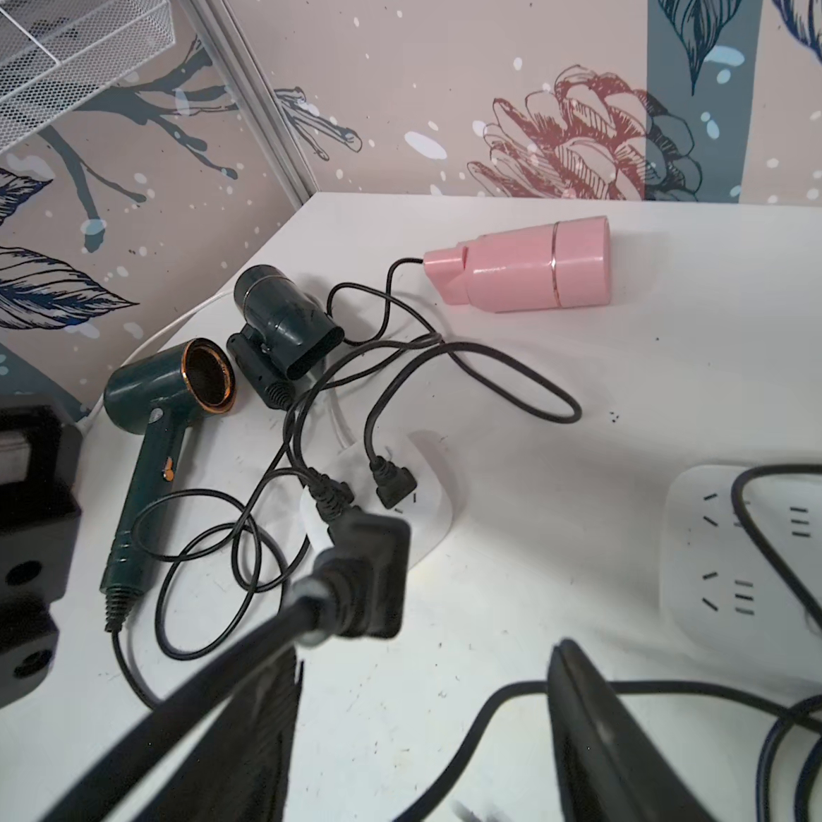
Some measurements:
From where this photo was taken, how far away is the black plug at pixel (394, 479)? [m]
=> I'd estimate 0.321 metres.
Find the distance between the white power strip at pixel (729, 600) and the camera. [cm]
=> The depth is 23.3 centimetres.
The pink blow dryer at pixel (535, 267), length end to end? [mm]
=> I make the pink blow dryer at pixel (535, 267) about 156 millimetres.
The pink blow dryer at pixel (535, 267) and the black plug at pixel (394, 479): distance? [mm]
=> Roughly 201 millimetres in a straight line.
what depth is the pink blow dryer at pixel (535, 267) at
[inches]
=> 15.4 inches, roughly.
